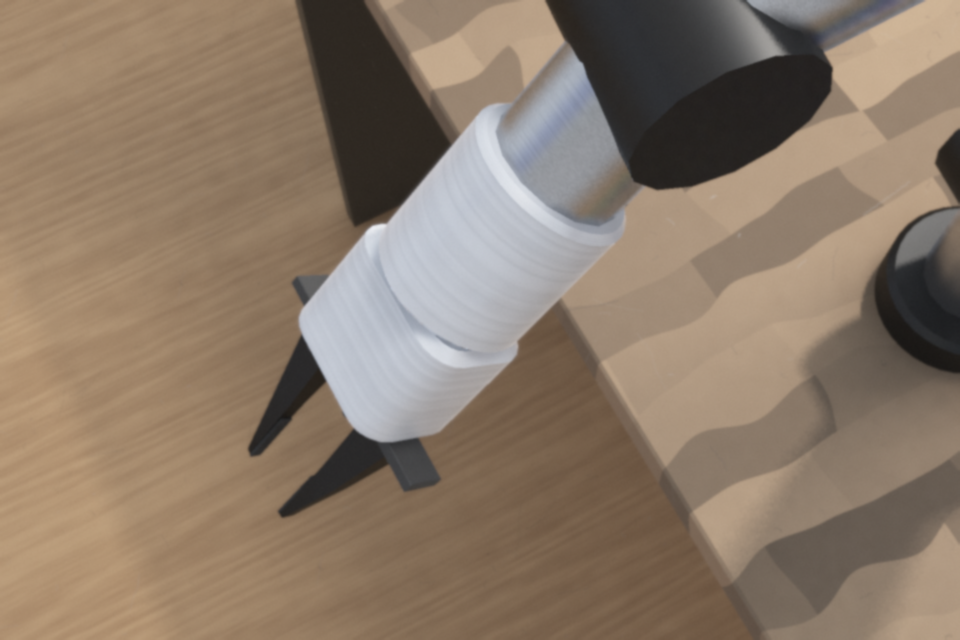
I need the depth offset of pixel 311,218 relative to pixel 540,258, please. Measure in feet. Answer: 3.4
Between pixel 145,96 and pixel 178,569, which is nearer the lens? Answer: pixel 178,569
Between pixel 285,507 and pixel 0,493, which is nearer the lens? Answer: pixel 285,507
What is the depth value of pixel 27,87 in feet? Answer: 5.1
For the log: distance between pixel 0,493 and pixel 178,569 in feet? Answer: 0.7
